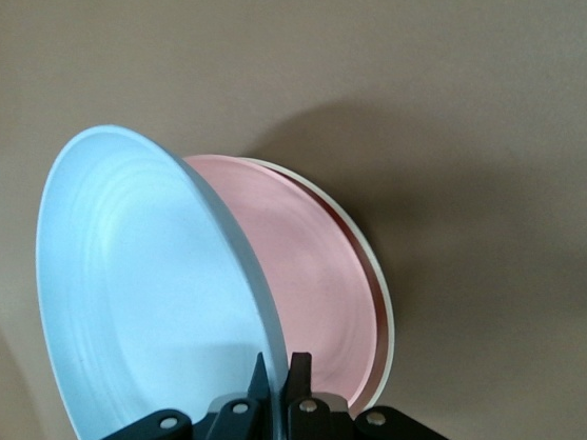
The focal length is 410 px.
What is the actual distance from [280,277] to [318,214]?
0.054m

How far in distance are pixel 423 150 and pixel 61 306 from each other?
229 mm

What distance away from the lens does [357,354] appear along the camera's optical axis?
0.231 m

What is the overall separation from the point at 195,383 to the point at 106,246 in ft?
0.300

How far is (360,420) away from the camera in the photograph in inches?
4.23

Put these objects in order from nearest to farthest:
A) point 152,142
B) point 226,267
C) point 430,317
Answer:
point 152,142 → point 226,267 → point 430,317

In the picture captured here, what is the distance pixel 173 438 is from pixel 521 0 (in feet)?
0.705

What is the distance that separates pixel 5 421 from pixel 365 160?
2.222 feet

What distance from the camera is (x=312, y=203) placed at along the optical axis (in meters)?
0.230

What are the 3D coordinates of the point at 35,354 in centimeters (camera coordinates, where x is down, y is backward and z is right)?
(16.4, -50.5, -31.5)

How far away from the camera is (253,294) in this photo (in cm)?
14.2

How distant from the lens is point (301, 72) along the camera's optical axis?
9.48 inches

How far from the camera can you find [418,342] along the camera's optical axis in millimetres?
239

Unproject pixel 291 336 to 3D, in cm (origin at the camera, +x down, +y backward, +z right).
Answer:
(7.4, -26.0, -0.1)

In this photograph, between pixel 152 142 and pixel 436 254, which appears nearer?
pixel 152 142

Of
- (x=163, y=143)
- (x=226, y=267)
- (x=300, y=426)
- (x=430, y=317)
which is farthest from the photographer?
(x=163, y=143)

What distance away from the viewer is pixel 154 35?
0.290 m

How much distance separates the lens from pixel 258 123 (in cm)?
26.3

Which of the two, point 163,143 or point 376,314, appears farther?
point 163,143

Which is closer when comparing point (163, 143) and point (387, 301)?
point (387, 301)

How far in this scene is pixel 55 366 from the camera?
0.249 meters

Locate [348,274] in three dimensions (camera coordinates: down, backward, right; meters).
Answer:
(0.030, -0.227, 0.031)

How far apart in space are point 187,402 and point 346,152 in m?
0.166
